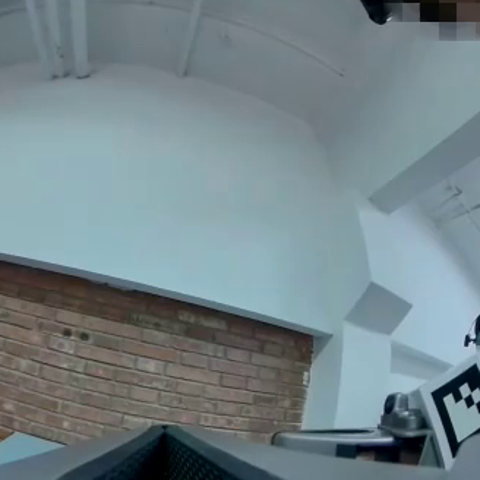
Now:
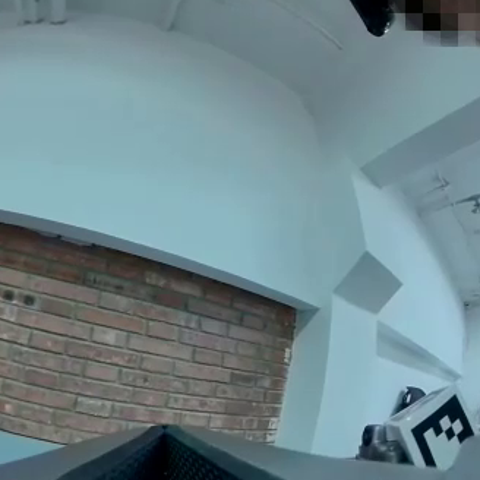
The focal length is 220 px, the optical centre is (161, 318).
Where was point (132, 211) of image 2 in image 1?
[167, 264]
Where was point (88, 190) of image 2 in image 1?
[131, 248]
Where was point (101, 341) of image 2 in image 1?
[143, 369]
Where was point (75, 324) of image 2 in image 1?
[122, 355]
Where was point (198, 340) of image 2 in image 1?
[224, 367]
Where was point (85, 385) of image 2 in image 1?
[130, 406]
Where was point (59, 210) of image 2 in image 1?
[109, 265]
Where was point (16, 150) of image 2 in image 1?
[68, 211]
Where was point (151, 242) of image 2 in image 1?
[184, 289]
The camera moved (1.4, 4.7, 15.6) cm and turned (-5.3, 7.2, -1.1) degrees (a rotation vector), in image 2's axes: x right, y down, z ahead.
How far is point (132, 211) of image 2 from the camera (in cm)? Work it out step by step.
Same point in image 1: (167, 264)
Lens distortion: too large to triangulate
Depth ≈ 61.8 cm
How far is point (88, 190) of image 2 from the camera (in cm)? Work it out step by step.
Same point in image 1: (131, 248)
Lens distortion: too large to triangulate
Depth ≈ 58.8 cm
